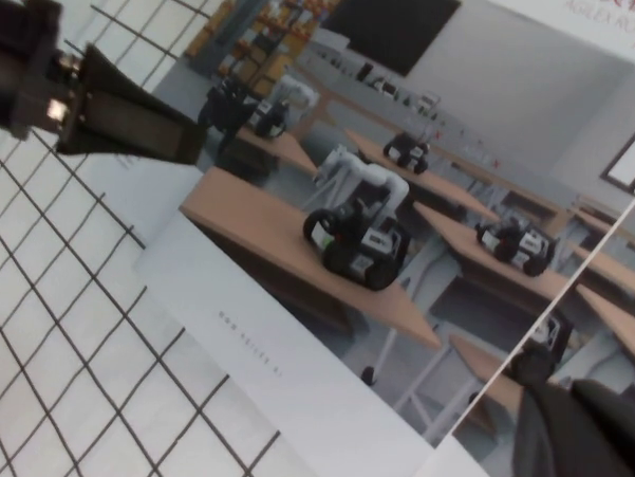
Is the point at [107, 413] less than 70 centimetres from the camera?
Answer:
yes
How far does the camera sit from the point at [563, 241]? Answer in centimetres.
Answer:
28.7 centimetres from the camera.
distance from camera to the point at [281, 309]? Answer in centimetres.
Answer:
Roughly 33.7 centimetres.
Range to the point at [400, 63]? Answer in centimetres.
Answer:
It's about 36.6 centimetres away.
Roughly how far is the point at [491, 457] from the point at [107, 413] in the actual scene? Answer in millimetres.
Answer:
Roughly 235 millimetres.
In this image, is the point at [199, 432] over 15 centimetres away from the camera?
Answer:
yes
